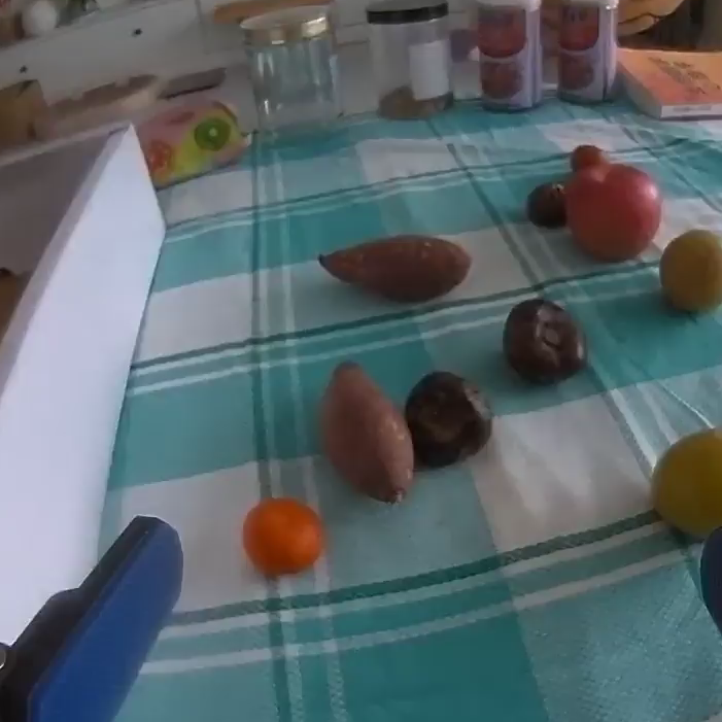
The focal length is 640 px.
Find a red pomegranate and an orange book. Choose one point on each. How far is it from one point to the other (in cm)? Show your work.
Red pomegranate: pixel (612, 211), depth ≈ 38.6 cm
Orange book: pixel (712, 80), depth ≈ 62.2 cm
Offset across the image ≈ 28.8 cm
Depth offset = 62.2 − 38.6 = 23.6 cm
Total distance = √(offset across the image² + depth offset²) = √(28.8² + 23.6²) = 37.2 cm
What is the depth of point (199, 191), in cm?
53.8
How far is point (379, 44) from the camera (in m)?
0.587
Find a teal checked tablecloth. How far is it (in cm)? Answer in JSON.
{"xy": [497, 691], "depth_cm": 21.6}
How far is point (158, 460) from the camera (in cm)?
31.0
